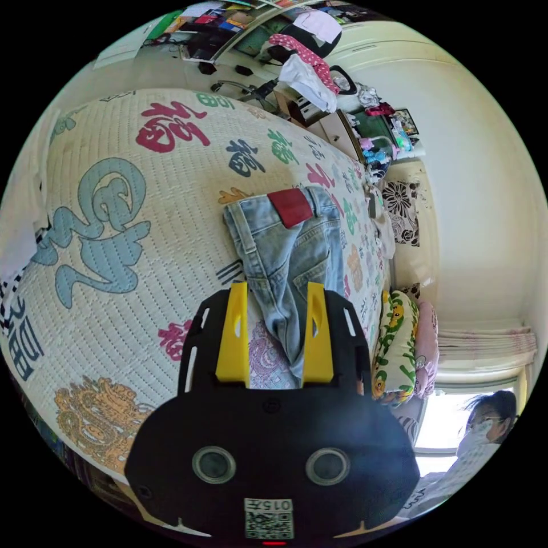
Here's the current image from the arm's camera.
By my estimate, the surface at (365, 179) is 43 in from the camera.
Along the camera's viewing axis, the surface at (304, 138) is 18 in out.
From the viewpoint of this photo, the surface at (388, 305) is 47 in away.
